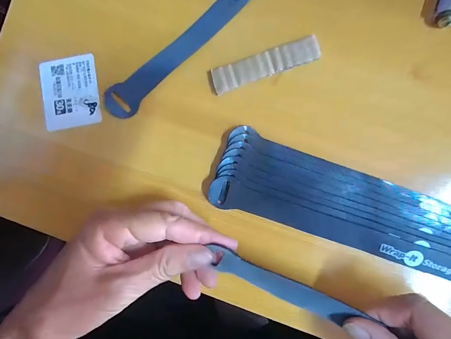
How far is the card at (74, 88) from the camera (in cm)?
24.1
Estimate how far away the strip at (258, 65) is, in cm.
22.0
